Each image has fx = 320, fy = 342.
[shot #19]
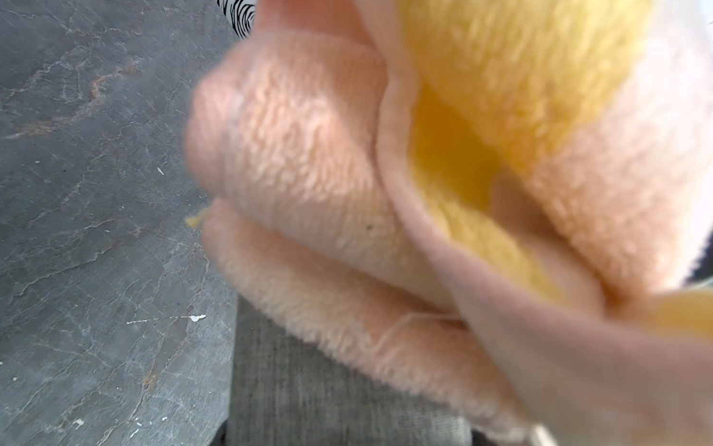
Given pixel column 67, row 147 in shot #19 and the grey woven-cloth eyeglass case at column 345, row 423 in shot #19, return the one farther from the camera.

pixel column 67, row 147 in shot #19

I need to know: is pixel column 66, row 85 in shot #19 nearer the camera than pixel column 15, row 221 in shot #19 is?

No.

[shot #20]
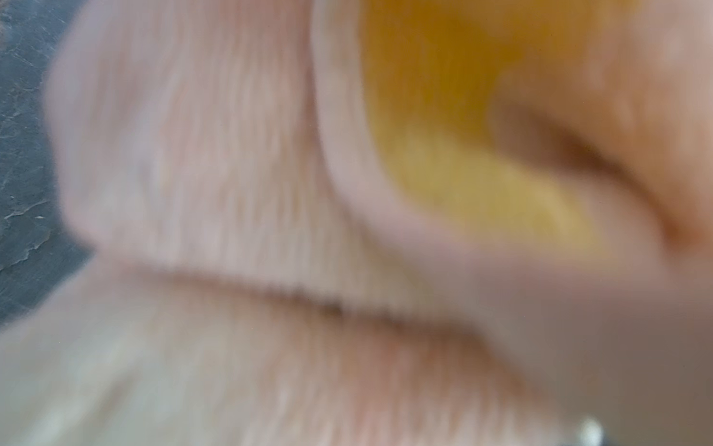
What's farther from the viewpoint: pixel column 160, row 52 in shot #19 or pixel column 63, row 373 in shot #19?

pixel column 160, row 52 in shot #19

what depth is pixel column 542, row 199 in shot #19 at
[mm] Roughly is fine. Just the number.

52

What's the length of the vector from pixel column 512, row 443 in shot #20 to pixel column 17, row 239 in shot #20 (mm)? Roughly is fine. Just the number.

275

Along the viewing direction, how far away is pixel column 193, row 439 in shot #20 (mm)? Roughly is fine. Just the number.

64

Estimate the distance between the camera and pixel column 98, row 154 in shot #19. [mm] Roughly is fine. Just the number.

294

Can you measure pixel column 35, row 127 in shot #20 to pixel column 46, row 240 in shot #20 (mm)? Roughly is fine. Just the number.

81

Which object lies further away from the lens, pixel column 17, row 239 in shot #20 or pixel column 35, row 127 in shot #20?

pixel column 35, row 127 in shot #20

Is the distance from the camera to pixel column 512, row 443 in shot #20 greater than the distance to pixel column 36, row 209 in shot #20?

No.

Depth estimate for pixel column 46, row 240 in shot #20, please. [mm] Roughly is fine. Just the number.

205

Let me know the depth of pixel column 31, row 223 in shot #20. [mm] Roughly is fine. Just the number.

203

